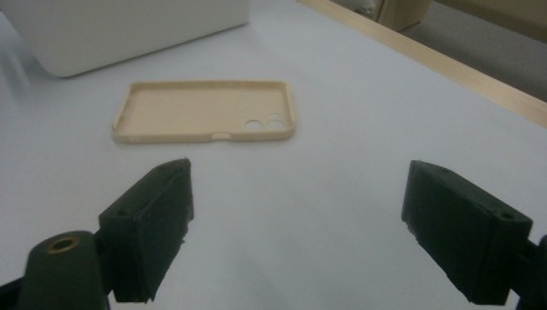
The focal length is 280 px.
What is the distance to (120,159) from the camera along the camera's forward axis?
24.1cm

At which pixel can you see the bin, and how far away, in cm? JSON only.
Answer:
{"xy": [129, 30], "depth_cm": 31.0}

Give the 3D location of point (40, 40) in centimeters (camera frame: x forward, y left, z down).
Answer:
(26.9, 22.5, -11.0)

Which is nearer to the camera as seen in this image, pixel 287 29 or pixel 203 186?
pixel 203 186

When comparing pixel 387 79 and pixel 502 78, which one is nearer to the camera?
pixel 387 79

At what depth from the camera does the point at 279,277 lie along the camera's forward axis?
0.608 feet

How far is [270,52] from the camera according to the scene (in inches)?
14.37

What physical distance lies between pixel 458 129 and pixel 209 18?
322 mm

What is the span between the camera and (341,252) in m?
0.20

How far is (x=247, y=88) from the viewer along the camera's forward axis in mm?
311

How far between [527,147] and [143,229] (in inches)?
13.73

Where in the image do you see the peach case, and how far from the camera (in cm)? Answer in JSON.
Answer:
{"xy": [205, 111], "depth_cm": 28.4}

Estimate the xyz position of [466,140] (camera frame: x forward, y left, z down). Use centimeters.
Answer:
(27.6, -19.1, -1.4)

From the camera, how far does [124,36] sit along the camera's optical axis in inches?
12.27

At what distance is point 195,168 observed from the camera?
0.24m

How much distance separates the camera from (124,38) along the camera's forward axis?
0.31m

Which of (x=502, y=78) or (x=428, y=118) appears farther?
(x=502, y=78)

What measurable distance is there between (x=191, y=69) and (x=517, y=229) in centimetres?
33.0

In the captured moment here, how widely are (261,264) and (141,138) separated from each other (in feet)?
0.51
